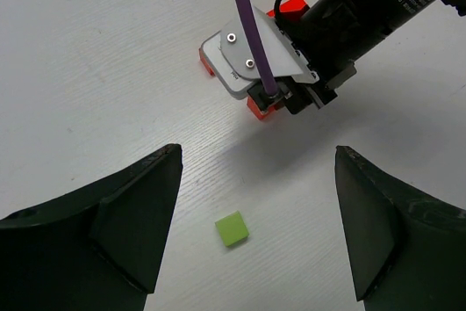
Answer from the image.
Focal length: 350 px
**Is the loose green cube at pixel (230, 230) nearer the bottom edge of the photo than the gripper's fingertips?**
yes

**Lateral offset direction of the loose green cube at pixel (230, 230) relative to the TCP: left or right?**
left

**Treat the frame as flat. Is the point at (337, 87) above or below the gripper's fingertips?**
above

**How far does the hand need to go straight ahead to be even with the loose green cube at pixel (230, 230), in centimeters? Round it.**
~4 cm

